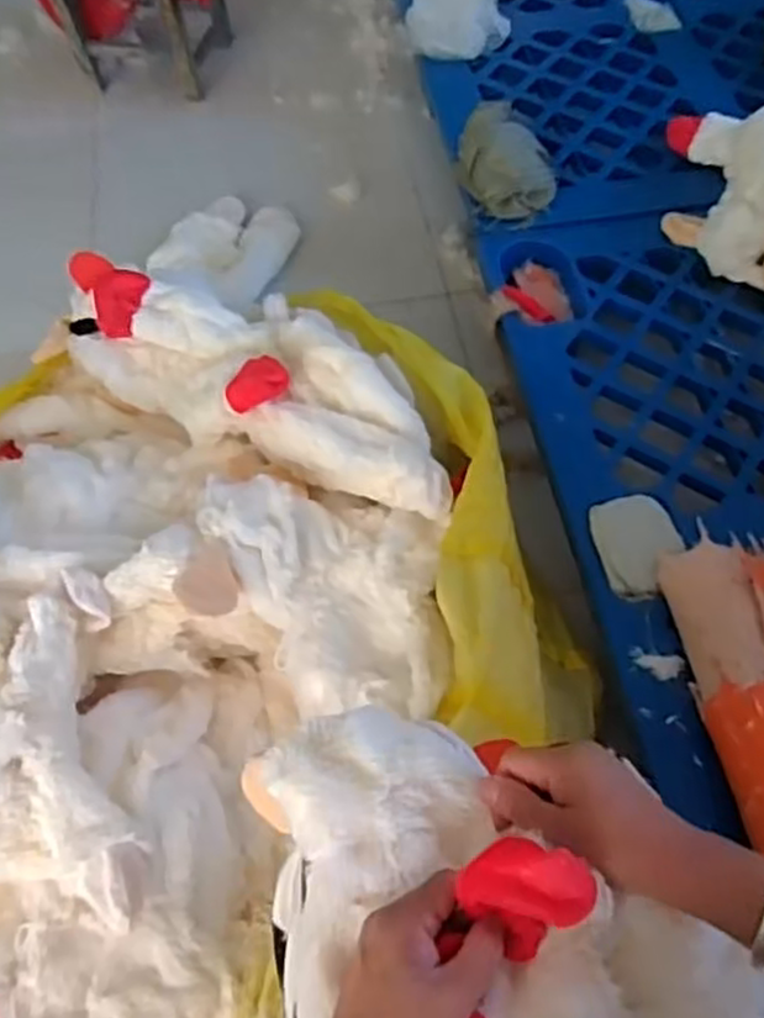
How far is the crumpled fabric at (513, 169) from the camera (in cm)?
137.2
